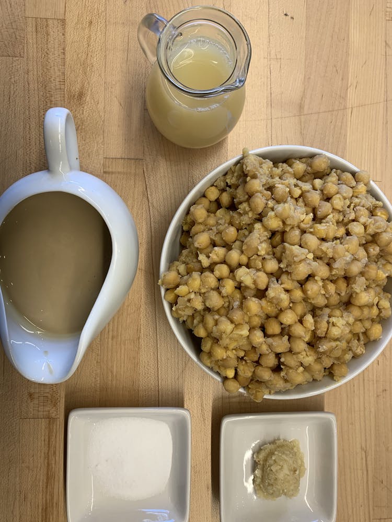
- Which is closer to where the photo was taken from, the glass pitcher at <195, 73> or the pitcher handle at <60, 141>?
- the pitcher handle
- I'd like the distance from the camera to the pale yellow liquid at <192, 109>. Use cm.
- about 46.6 cm
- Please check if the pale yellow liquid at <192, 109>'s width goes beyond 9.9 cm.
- no
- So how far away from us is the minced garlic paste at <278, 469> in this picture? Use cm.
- about 51.4 cm
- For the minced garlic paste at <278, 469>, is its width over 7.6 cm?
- no
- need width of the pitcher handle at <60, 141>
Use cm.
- about 1.8 cm
